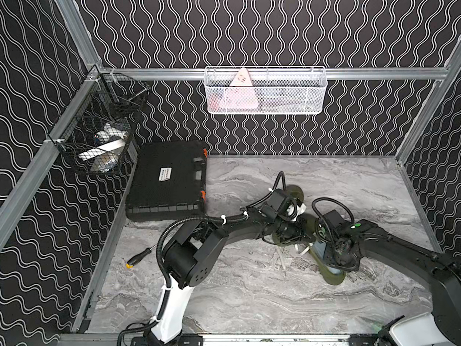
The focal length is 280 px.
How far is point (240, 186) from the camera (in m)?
1.136
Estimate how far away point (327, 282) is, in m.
0.877
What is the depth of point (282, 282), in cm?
88.4
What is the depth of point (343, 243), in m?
0.639
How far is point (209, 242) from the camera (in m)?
0.541
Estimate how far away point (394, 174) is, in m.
1.175
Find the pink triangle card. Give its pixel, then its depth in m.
(241, 95), 0.884 m
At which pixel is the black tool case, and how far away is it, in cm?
(169, 180), 104.9 cm
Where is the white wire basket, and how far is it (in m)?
(223, 97), 0.895 m
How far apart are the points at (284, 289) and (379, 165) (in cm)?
69.8
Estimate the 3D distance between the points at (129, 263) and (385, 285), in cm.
82.8
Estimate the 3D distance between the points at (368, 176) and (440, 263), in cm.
72.6
